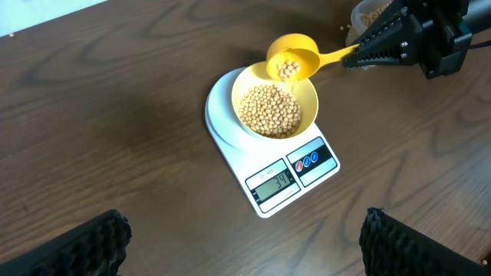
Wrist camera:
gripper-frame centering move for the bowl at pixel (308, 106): right 8.9 centimeters and down 4.6 centimeters
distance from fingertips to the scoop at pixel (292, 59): 24.6 centimeters
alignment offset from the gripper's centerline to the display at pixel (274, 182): right 4.0 centimeters and down 14.7 centimeters
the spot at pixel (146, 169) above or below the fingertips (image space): above
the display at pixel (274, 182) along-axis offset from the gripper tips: 22.8 centimeters
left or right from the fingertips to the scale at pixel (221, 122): left
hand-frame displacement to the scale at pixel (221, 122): left 3.8 centimeters, down 6.8 centimeters and forward 26.9 centimeters
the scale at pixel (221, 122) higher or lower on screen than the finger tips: higher
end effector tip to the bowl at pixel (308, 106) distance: 29.2 centimeters
